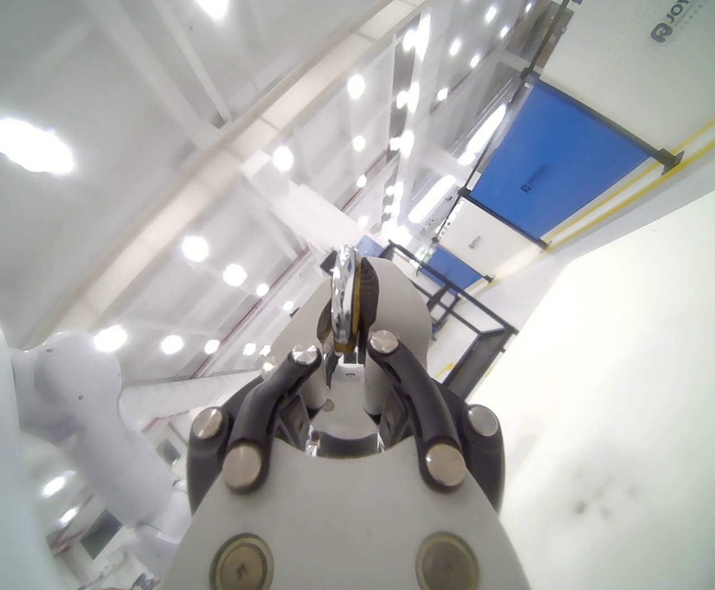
Input: the depth at the point @ (341, 303) (metres)? Tell me briefly.
Output: From the lens, the point @ (341, 303) is about 0.11m away.
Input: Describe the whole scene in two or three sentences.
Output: A wrist camera looks along a white and black robotic gripper that is holding a shiny, silvery object with a yellowish part between its fingers. Behind it is a large indoor hall with a pale ceiling and many bright lights, along with blue and white partition panels. A white robot arm stands on the left and a plain white surface fills the right side.
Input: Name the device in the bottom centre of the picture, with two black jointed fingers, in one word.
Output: Gripper
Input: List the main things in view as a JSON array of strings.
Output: ["robotic gripper", "shiny silvery object", "white robot arm", "ceiling lights", "blue panels", "white panels", "black metal frame", "yellow floor lines", "white surface"]
